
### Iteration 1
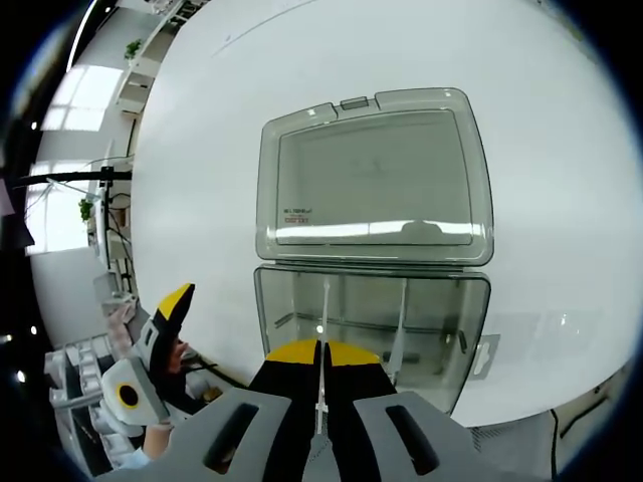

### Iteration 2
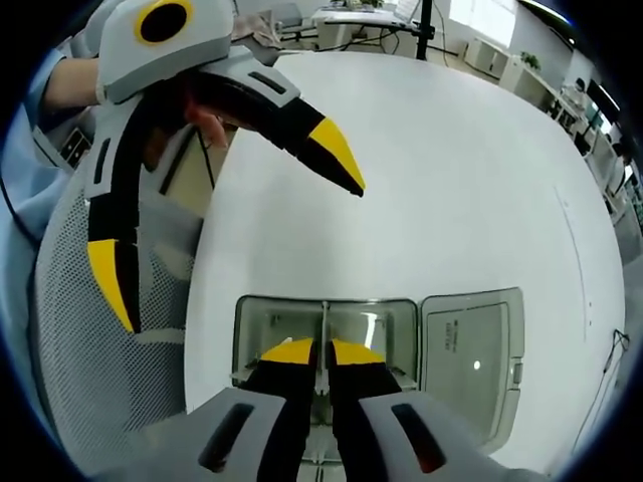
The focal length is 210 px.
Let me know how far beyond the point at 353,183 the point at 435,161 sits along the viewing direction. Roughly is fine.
Close to 4 in.
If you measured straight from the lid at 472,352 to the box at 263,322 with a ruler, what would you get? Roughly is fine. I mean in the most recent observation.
Best guess: 7 in.
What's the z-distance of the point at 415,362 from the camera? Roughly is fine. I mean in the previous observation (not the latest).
The camera is 6 in from the point at 415,362.
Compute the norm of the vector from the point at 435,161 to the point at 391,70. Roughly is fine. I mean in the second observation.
~12 in
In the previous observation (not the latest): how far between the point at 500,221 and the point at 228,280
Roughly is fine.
About 11 in apart.
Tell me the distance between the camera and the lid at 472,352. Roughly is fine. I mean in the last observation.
It's roughly 5 in from the lens.
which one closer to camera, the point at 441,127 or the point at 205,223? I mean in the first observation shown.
That would be the point at 441,127.
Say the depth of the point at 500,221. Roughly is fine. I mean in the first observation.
5 in.
